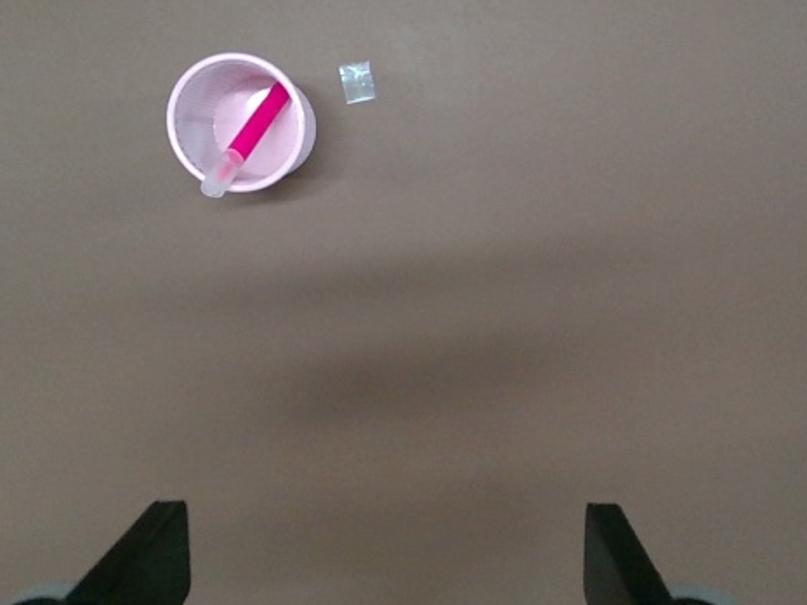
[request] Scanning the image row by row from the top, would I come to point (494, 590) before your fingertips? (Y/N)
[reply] N.
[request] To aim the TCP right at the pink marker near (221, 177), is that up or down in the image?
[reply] It has to go up to point at the pink marker near (221, 177).
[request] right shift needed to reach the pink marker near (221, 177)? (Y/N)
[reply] N.
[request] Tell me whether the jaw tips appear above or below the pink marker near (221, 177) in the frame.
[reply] In the frame, the jaw tips are below the pink marker near (221, 177).
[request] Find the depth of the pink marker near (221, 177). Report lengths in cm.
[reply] Roughly 45.5 cm from the viewpoint.
